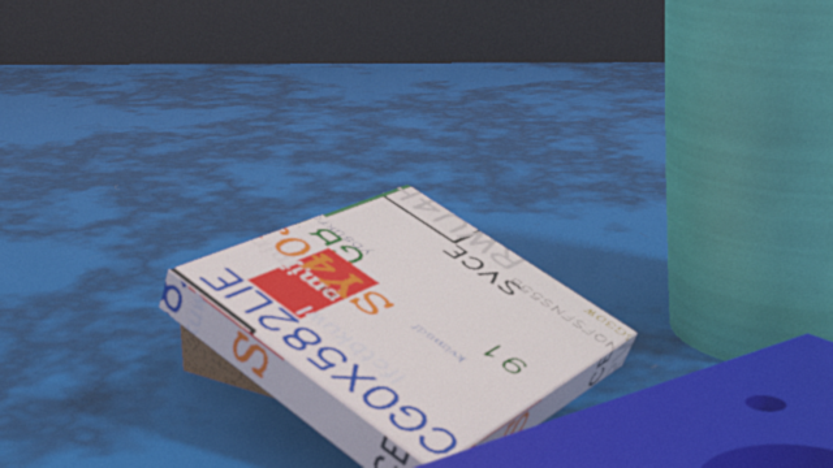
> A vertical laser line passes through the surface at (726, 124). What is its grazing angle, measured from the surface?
3°
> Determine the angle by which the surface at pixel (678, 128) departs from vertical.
3°
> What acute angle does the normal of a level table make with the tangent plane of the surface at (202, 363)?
0°
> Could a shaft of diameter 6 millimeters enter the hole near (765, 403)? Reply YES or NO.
YES
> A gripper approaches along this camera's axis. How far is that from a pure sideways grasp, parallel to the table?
17°
